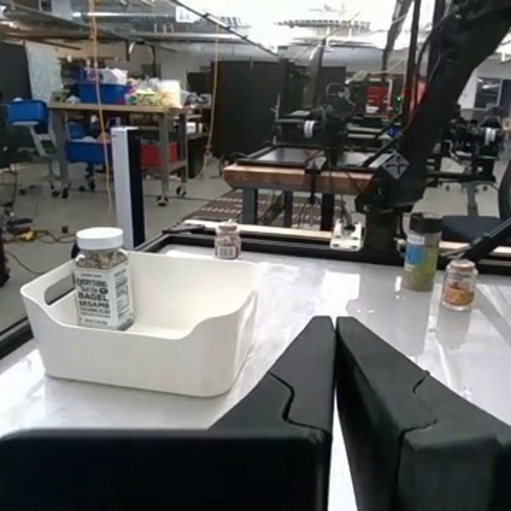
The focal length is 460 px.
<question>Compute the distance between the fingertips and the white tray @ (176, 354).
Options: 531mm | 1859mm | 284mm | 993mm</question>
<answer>284mm</answer>
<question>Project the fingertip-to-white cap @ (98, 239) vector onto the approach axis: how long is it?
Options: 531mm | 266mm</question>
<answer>266mm</answer>
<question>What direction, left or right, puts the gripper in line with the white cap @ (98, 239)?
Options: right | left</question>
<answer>left</answer>
